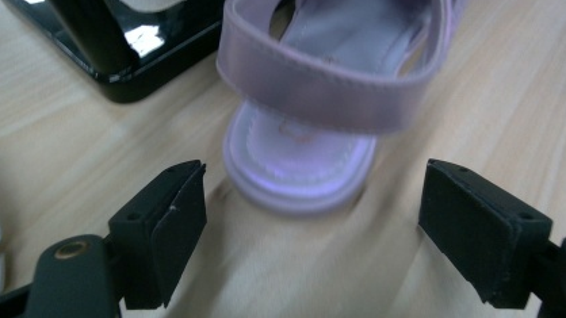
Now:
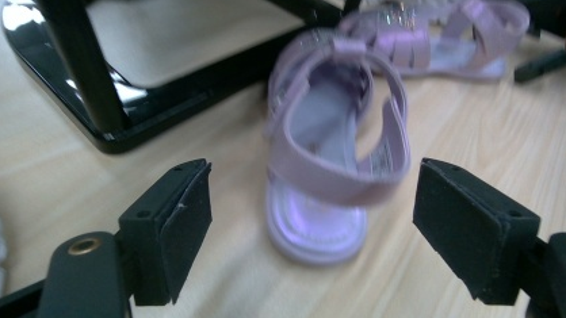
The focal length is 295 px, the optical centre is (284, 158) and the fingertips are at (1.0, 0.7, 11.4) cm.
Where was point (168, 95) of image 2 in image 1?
[184, 19]
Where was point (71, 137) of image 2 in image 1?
[72, 85]
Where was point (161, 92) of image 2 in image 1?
[176, 16]
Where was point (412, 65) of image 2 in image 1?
out of view
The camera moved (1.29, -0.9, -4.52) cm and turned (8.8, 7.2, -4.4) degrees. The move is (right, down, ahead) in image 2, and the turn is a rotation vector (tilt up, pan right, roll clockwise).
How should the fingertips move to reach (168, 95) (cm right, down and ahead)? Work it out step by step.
Same point in image 1: (184, 19)
Lens distortion: small
Corrected for the turn = (184, 19) rotated by (-8.8, -7.2, 4.4) degrees = (158, 57)
Shift in y = 57 - 95 = -38 px
Pixels from centre = 57 - 158 = -101 px
Depth = (focal length * move down - pixels from centre * move ahead) / shift = (295 * (-0.9) - (-101) * (-4.52)) / (-38) = (-265.5 - 456.52) / (-38) = -722.02 / (-38) = 19.0 cm
Right of the camera = (x - centre x) * depth / focal length = (168 - 284) * 19.0 / 295 = -7.5 cm
Down from the camera = (y - centre y) * depth / focal length = (95 - 158) * 19.0 / 295 = -4.1 cm
From the fingertips = (right, down, depth) - fingertips = (-7.5, -4.1, 19.0) - (1.0, 0.7, 11.4) = (-8.5, -4.8, 7.6) cm
If I closed now, would that point be between the fingertips? no
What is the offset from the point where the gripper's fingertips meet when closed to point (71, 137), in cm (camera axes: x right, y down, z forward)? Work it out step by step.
Same point in image 1: (72, 85)
Lens distortion: small
Corrected for the turn = (72, 85) rotated by (-8.8, -7.2, 4.4) degrees = (23, 108)
Shift in x = 23 - 71 = -48 px
Pixels from centre = 23 - 284 = -261 px
Depth = (focal length * move right - pixels from centre * move ahead) / shift = (295 * 1.29 - (-261) * (-4.52)) / (-48) = (380.55 - 1179.72) / (-48) = -799.17 / (-48) = 16.6 cm
Right of the camera ~ -12.2 cm
Down from the camera ~ -1.2 cm
From the fingertips = (right, down, depth) - fingertips = (-12.2, -1.2, 16.6) - (1.0, 0.7, 11.4) = (-13.2, -1.9, 5.2) cm
If I closed now, would that point be between the fingertips? no
